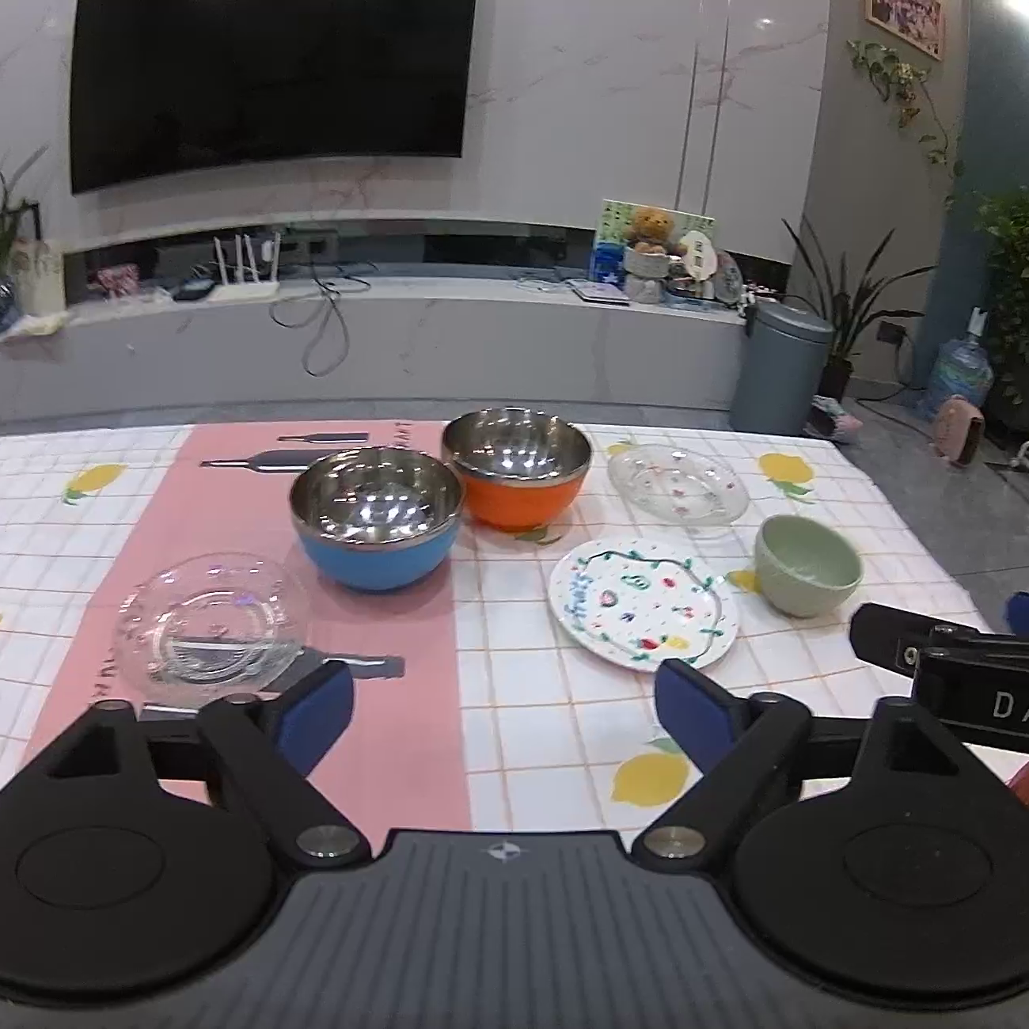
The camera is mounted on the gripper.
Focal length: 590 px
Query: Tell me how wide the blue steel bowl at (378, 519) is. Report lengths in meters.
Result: 0.120 meters
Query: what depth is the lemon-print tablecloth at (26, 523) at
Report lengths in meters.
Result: 0.461 meters
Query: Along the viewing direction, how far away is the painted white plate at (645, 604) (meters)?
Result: 0.451 meters
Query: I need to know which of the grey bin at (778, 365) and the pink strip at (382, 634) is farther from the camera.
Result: The grey bin
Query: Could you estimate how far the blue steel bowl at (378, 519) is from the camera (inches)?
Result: 17.8 inches
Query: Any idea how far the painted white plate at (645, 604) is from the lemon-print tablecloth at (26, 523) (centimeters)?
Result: 60.3 centimeters
